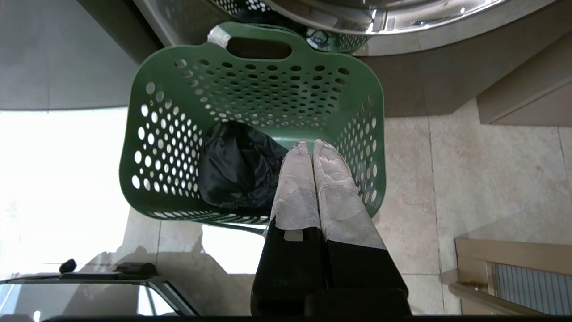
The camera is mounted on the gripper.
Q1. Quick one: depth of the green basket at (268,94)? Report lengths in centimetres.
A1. 57cm

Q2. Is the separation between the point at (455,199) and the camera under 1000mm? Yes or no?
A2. Yes

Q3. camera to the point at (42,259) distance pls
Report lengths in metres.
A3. 0.68m

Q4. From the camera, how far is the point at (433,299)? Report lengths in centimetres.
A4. 66cm

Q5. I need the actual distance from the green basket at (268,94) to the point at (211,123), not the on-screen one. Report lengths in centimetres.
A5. 17cm

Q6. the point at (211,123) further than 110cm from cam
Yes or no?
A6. No

